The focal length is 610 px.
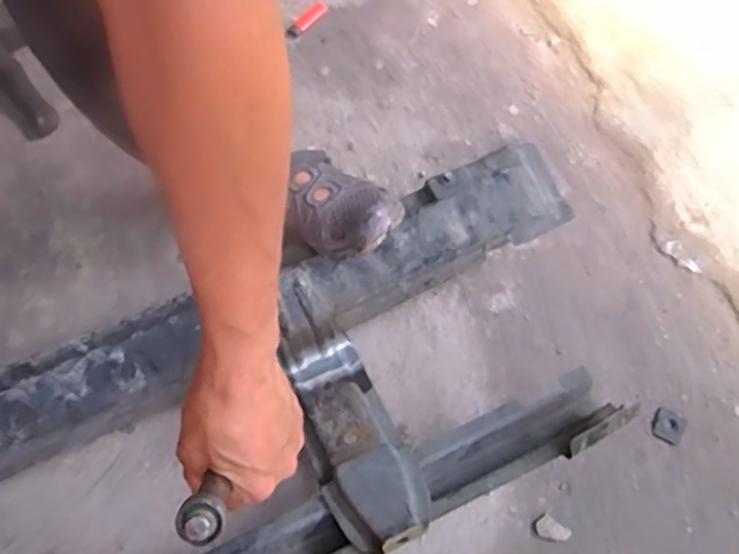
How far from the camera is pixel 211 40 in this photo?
0.24 meters

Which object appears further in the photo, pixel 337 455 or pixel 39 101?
pixel 39 101

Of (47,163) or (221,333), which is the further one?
(47,163)

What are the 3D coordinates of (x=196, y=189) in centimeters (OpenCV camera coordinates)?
(-8.3, -4.2, 29.1)

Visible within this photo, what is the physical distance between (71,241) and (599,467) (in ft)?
2.29

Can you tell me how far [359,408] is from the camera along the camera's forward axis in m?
0.64

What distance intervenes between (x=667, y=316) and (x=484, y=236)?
25.7cm

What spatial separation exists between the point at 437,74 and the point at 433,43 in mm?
66

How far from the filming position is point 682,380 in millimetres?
705

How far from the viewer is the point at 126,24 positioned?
0.26 m

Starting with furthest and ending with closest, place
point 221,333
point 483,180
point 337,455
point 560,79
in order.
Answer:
point 560,79, point 483,180, point 337,455, point 221,333

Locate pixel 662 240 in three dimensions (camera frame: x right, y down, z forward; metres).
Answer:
(0.378, -0.047, 0.787)

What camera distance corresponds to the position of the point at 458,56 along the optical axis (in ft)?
3.09

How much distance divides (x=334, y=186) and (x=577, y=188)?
347 millimetres

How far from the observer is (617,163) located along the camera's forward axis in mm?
847

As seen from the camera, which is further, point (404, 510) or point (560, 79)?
point (560, 79)

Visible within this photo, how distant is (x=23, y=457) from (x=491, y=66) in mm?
800

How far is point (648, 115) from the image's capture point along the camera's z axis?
2.822 ft

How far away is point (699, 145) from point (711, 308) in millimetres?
237

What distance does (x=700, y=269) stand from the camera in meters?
0.77

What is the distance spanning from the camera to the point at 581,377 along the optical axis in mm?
589

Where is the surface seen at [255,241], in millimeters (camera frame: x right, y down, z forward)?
(-60, -19, 322)

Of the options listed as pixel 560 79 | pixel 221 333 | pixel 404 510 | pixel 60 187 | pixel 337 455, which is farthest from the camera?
pixel 560 79
